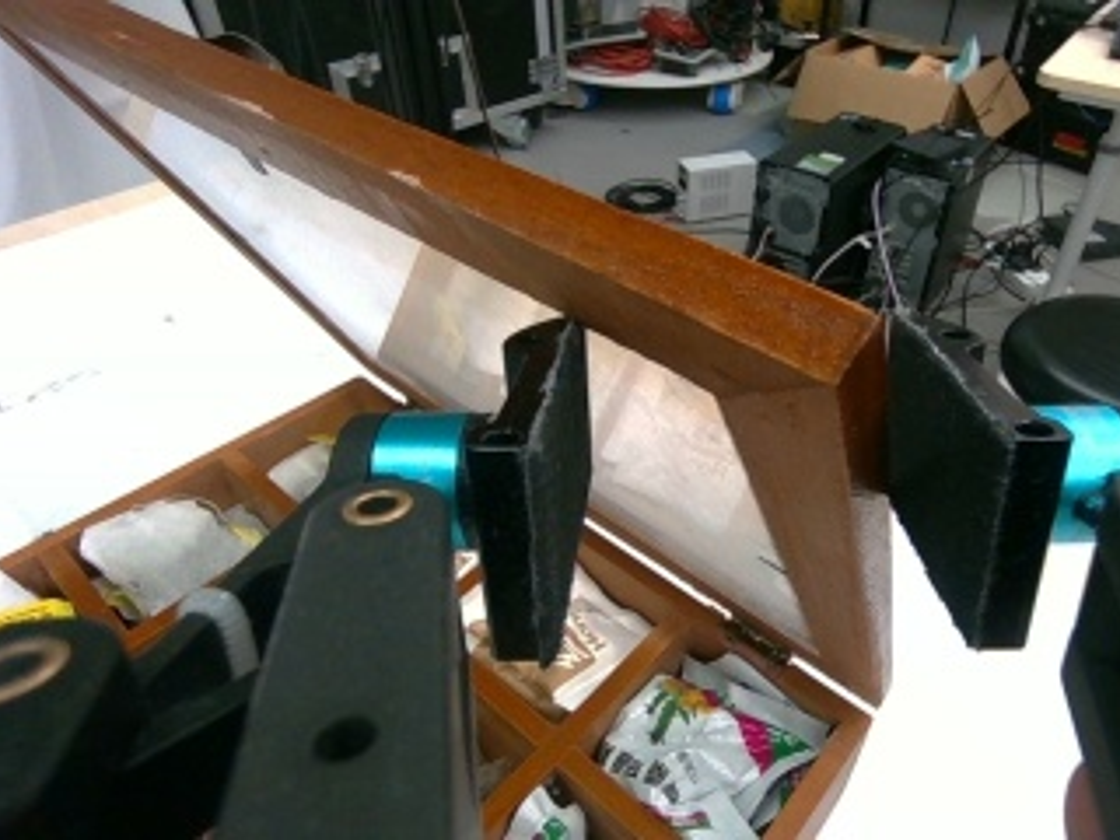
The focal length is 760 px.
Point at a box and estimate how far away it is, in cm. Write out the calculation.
Location: (869, 75)
Edge pixels: (799, 71), (1019, 93)
Size in pixels = √((1019 - 799)² + (93 - 71)²) = 221 px
Physical size ≈ 66.6 cm
Distance from the camera = focal length · physical size / size in pixels = 760 · 66.6 / 221 = 229.0 cm
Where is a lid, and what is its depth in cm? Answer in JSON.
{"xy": [547, 253], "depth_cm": 10.7}
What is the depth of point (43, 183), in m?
1.46
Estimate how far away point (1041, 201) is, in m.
2.21
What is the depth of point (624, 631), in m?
0.25
